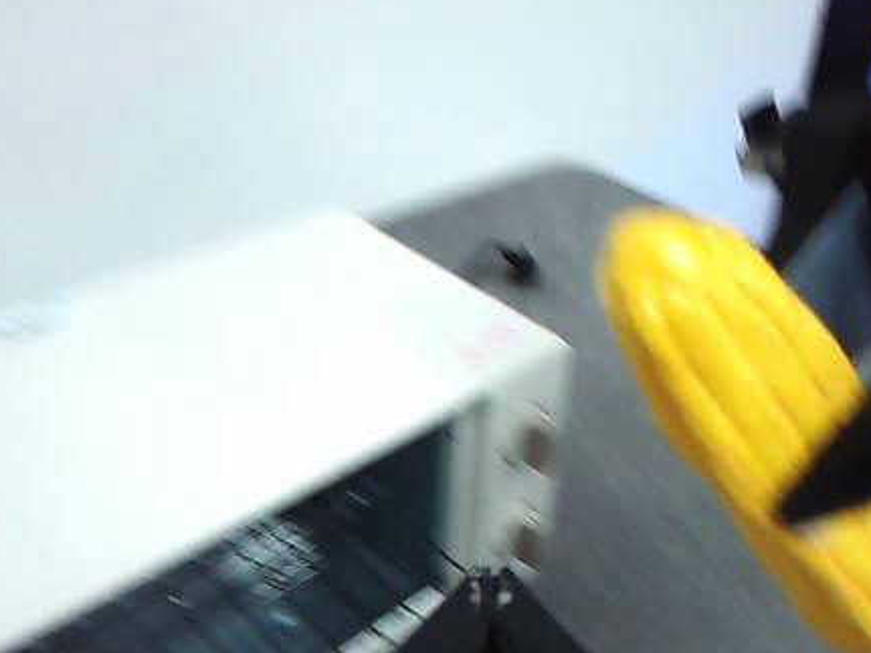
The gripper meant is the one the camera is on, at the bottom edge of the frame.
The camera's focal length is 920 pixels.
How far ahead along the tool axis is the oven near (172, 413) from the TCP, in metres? 0.299
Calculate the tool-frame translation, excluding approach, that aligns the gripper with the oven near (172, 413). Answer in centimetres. left 15.0, then down 8.0
